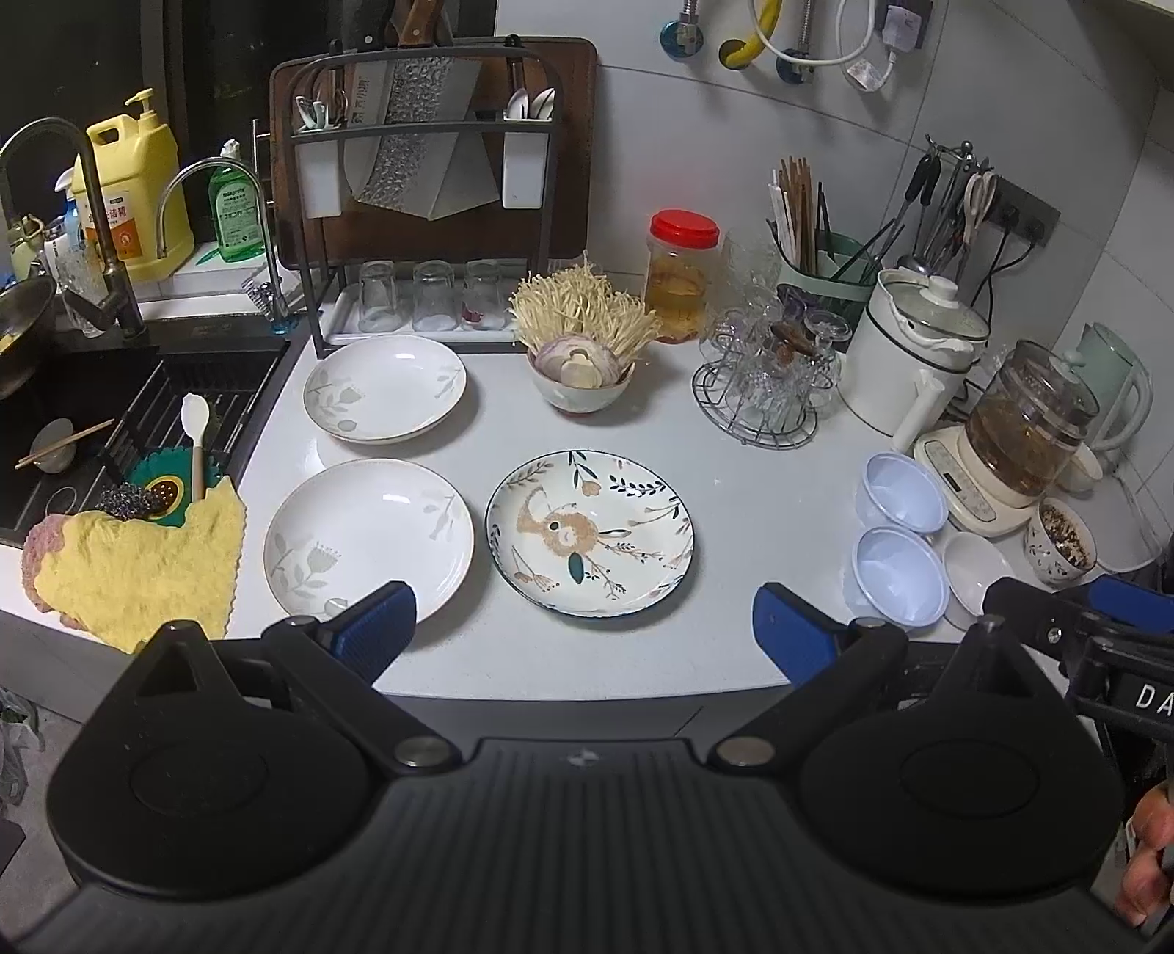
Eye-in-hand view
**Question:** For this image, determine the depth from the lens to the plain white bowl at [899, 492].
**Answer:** The depth is 59.3 cm.

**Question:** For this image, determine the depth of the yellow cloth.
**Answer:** The depth is 37.6 cm.

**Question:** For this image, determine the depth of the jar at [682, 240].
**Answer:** The depth is 66.6 cm.

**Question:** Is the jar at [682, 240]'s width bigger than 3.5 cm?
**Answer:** yes

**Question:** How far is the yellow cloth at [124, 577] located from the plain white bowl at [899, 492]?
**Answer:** 85.3 cm or so.

